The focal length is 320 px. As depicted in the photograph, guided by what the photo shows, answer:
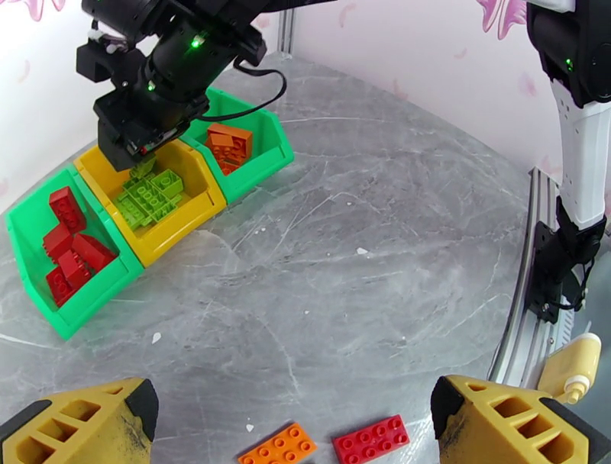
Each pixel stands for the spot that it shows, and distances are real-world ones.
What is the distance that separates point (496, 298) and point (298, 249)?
0.265m

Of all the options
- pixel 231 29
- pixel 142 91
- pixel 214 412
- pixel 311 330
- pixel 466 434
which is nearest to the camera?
pixel 466 434

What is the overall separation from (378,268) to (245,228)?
16.4 cm

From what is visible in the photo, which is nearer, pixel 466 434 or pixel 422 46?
pixel 466 434

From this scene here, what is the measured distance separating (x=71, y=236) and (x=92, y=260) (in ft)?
0.196

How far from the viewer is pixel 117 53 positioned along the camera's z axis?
0.706 feet

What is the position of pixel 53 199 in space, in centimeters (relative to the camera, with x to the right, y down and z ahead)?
(-29.4, -5.2, 29.8)

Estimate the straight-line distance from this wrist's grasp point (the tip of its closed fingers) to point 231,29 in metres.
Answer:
0.181

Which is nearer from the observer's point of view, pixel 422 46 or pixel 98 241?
pixel 98 241

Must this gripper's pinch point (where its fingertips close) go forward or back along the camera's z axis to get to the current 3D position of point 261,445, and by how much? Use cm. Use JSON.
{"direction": "forward", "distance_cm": 14.3}

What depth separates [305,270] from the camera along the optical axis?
1.161ft

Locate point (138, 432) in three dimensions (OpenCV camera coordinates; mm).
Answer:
(-47, 57, 74)

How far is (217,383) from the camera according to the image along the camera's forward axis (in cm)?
27.2

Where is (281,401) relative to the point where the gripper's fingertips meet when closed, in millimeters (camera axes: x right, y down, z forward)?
(-16, 98, 177)

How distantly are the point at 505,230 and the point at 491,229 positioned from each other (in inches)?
1.29

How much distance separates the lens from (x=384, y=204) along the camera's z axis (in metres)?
0.425

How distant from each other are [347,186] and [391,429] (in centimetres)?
31.6

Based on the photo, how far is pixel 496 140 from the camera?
596 mm

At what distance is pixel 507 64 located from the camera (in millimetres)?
473

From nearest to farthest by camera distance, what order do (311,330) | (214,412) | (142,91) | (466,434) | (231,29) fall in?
1. (466,434)
2. (231,29)
3. (142,91)
4. (214,412)
5. (311,330)

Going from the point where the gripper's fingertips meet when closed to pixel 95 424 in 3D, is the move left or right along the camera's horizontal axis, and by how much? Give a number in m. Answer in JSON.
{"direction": "left", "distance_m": 0.052}

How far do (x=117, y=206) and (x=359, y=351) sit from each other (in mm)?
336

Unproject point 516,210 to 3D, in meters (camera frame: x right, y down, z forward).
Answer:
(0.384, -0.056, 0.453)

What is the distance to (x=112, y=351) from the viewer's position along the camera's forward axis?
0.899 feet

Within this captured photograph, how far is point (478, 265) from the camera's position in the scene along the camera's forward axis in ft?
1.236

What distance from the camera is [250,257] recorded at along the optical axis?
0.357 m

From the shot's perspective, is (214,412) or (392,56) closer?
(214,412)
